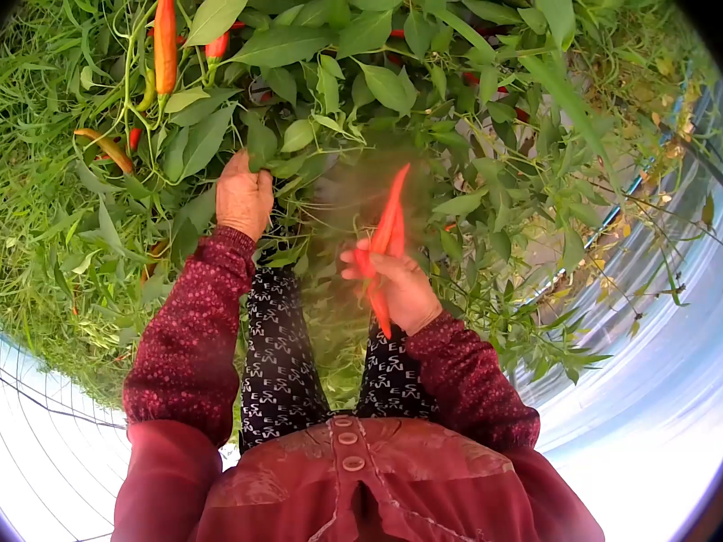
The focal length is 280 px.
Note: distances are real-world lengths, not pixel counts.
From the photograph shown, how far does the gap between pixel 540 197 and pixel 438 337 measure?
10.42 inches

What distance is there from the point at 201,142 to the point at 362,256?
0.752ft

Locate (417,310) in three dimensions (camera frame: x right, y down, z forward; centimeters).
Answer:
(6.8, 4.8, 33.0)

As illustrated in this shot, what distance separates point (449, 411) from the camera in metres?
0.315

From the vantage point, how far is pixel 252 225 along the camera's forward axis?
295mm

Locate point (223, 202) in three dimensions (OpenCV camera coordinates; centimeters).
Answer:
(-15.7, -7.8, 28.4)

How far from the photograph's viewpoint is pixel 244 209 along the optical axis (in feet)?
0.922

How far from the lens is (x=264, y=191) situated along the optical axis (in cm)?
30.3

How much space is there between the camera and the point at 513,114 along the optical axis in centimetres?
29.3

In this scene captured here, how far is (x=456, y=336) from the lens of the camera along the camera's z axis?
325mm

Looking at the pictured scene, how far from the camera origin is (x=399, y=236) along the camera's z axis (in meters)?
0.332

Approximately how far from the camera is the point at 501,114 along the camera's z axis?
0.291 metres

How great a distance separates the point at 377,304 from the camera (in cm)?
36.7

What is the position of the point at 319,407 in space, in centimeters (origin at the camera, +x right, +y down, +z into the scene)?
(-7.3, 24.7, 45.4)

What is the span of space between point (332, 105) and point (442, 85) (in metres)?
0.147
